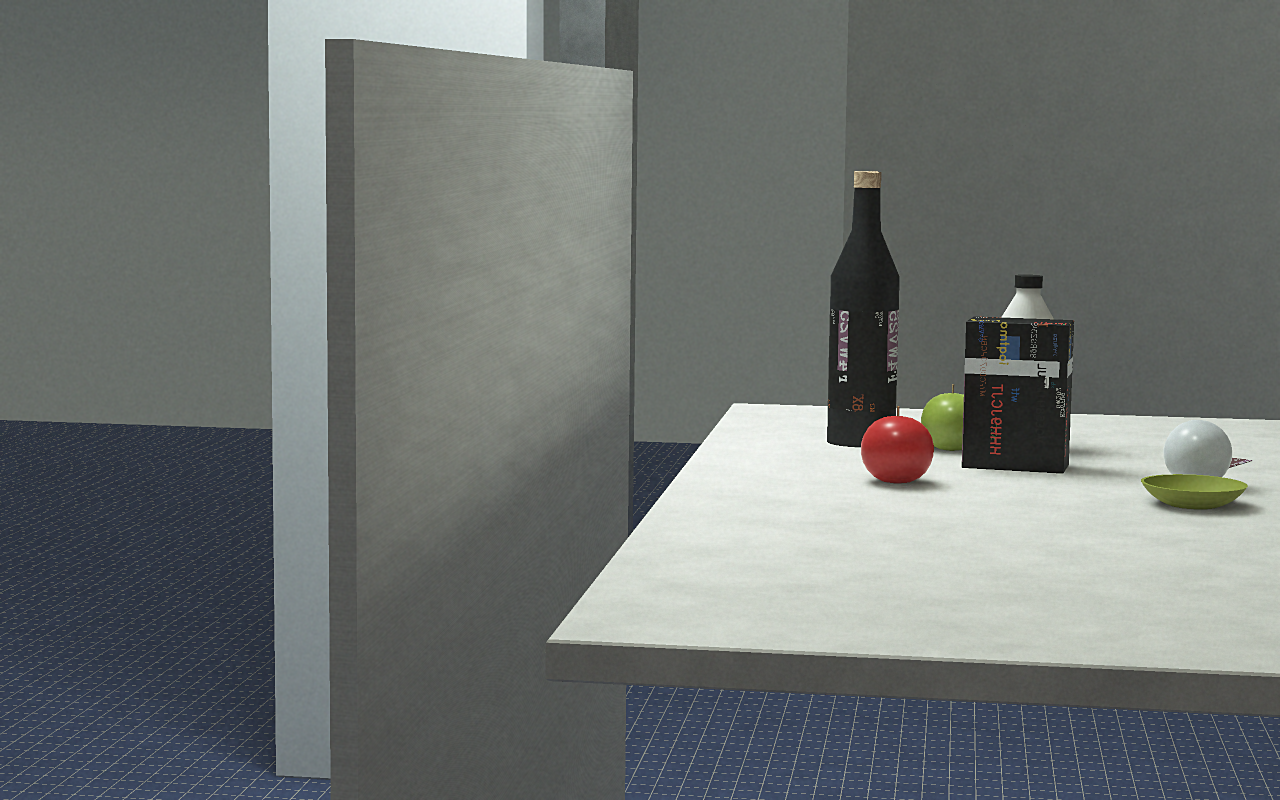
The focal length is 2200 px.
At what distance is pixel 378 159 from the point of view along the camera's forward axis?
1564 mm

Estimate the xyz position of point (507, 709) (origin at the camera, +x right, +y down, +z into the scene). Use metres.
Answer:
(-0.126, 0.293, 2.085)

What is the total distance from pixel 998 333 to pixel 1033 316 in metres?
0.130

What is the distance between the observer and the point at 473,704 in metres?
1.934

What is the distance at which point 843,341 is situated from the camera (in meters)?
2.417

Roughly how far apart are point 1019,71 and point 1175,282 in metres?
0.918

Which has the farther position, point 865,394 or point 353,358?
point 865,394

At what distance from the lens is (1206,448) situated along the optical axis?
216.0 centimetres

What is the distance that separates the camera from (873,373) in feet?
7.917

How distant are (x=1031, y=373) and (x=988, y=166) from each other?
14.288ft

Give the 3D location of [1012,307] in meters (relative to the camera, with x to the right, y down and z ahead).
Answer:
(0.405, -0.101, 2.395)

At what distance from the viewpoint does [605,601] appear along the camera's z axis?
1658mm

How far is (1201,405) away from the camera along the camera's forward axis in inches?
224.62

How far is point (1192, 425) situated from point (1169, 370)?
12.261 ft

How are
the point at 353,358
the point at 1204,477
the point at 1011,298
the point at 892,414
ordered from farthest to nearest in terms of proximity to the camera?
the point at 1011,298 > the point at 892,414 > the point at 1204,477 > the point at 353,358

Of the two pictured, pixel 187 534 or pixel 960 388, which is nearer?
pixel 187 534

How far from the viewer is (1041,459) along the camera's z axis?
2269mm

